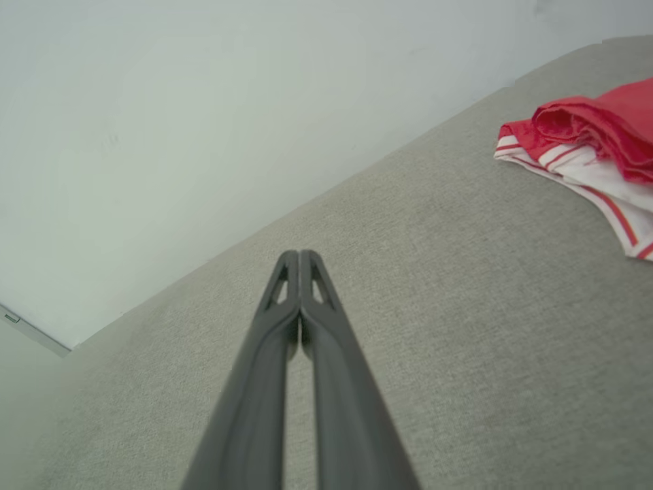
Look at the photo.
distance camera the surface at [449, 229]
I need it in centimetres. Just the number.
27.3

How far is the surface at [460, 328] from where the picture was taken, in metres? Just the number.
0.208

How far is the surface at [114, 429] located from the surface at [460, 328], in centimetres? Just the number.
34.6

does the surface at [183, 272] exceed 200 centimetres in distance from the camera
no

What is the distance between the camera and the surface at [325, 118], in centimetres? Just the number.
60.8

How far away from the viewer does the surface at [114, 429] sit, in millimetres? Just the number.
317

